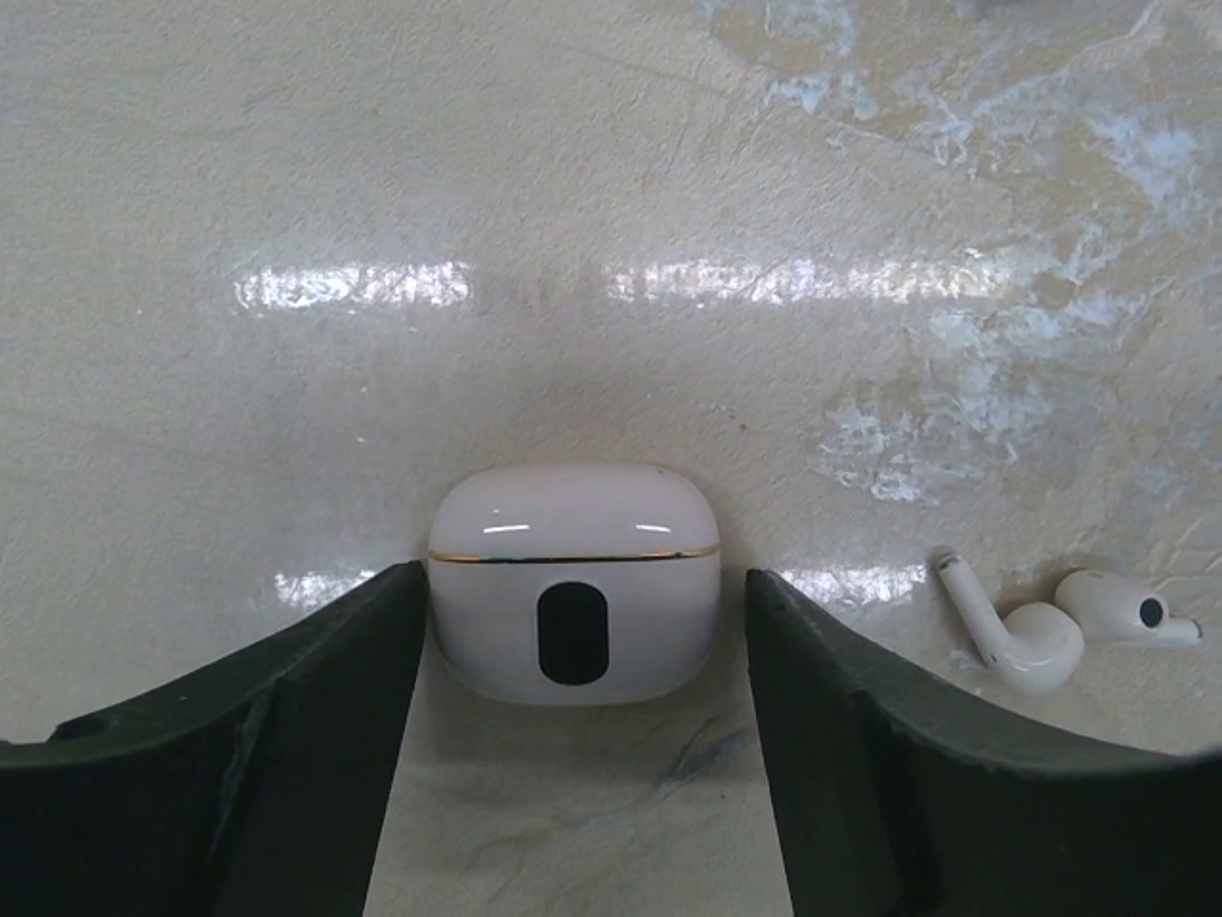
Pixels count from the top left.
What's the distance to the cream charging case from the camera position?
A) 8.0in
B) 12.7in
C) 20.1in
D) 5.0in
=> D) 5.0in
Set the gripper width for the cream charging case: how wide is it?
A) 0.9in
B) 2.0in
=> B) 2.0in
